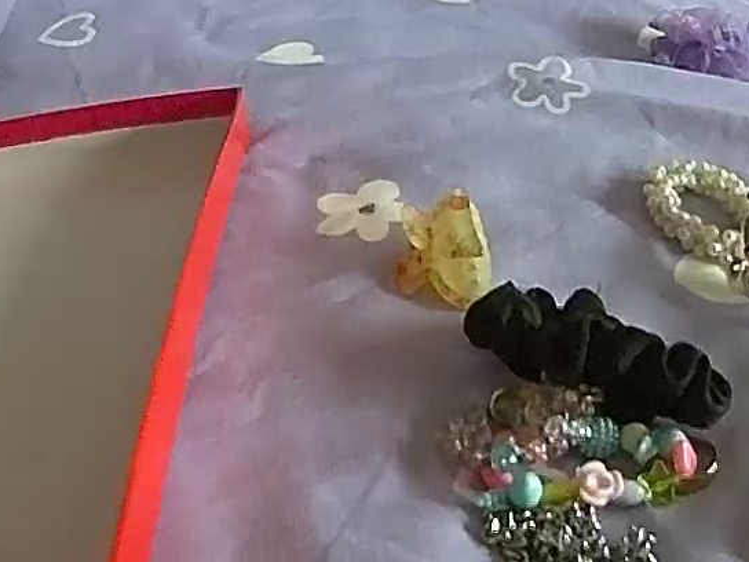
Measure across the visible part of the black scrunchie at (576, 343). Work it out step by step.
Physical size ≈ 8.7 cm
Edges: (478, 301), (728, 407)
Apparent size = √((728 - 478)² + (407 - 301)²) = 272 px
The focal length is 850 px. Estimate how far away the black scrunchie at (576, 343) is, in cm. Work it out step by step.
Distance from the camera = focal length · physical size / apparent size = 850 · 8.7 / 272 = 27.2 cm
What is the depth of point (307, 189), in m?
0.370
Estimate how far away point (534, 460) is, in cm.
24.6
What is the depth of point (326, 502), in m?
0.242
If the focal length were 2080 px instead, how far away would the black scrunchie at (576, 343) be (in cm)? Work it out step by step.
Distance from the camera = focal length · physical size / apparent size = 2080 · 8.7 / 272 = 66.5 cm
